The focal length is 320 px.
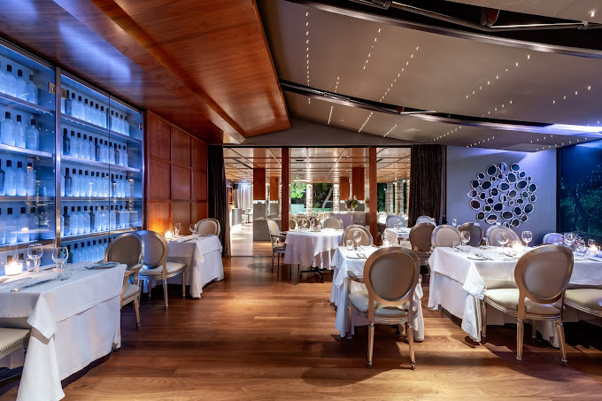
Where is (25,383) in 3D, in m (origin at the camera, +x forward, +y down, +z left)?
(2.04, 1.16, 1.75)

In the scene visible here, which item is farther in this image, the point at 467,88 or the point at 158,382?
the point at 467,88

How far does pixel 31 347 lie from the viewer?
2.06 m

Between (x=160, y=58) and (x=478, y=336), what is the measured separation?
434 cm

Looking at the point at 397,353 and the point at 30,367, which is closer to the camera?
the point at 30,367

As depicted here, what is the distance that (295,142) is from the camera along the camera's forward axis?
8.25 meters

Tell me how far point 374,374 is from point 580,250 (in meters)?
3.13

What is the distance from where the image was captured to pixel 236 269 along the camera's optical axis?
673 centimetres

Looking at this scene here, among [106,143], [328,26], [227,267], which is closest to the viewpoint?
[328,26]

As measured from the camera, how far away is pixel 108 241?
4.45 meters

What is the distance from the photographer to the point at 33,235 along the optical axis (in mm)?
3193

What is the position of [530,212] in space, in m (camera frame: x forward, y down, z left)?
(8.37, 0.30, -5.96)

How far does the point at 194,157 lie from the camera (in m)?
7.20

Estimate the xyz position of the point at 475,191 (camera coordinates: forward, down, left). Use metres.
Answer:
(8.33, -0.23, -4.51)

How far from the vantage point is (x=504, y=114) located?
211 inches

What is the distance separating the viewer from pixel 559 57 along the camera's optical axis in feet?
11.0

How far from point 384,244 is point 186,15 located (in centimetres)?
294

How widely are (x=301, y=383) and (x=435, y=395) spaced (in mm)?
997

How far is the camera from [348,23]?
356cm

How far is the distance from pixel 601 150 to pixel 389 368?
7.69 metres

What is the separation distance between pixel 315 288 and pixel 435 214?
443cm

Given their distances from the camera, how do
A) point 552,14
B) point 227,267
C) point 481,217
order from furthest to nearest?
point 481,217
point 227,267
point 552,14
